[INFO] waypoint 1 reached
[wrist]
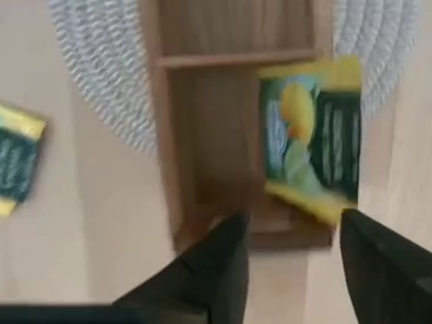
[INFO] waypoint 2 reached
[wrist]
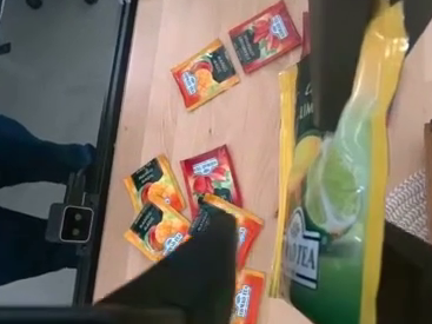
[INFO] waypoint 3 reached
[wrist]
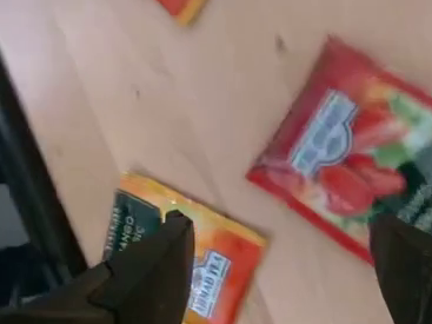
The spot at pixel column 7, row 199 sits 0.228 meters from the camera.
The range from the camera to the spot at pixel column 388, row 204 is 0.134 meters.
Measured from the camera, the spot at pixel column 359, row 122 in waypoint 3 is 0.135 meters away.
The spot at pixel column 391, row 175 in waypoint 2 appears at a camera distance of 0.360 meters.
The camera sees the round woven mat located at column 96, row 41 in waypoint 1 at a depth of 0.215 meters.
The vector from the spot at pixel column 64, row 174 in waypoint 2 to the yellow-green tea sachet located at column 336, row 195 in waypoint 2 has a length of 0.997 meters.
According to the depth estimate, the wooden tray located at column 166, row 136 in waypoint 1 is 0.172 meters from the camera.
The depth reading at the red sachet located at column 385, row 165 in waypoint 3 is 0.133 meters.
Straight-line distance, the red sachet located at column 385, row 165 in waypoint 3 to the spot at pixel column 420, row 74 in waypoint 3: 0.033 meters.
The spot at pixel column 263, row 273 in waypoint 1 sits 0.242 meters from the camera.
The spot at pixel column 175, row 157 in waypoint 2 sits 0.480 meters from the camera.
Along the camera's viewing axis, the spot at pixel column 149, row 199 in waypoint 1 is 0.237 meters out.
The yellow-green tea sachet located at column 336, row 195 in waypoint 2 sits 0.081 meters from the camera.
